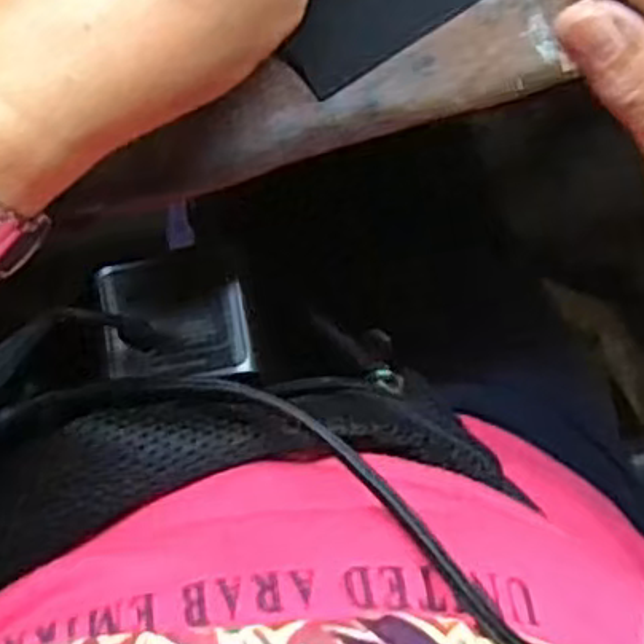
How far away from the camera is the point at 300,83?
0.276m

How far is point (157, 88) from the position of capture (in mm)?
192

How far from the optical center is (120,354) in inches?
12.86

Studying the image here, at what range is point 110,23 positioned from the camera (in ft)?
0.598

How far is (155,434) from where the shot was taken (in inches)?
11.62

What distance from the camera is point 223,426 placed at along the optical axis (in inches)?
11.91

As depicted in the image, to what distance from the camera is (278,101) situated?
27.5 cm

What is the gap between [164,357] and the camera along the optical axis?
1.074 ft
